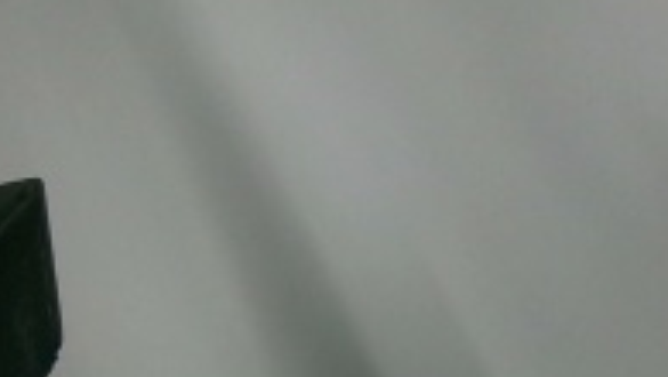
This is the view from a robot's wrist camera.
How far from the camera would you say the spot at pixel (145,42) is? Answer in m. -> Approximately 0.198 m.
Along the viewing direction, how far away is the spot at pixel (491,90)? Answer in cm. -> Approximately 18.3 cm.
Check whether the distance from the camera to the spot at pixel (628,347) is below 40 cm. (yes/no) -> Yes.
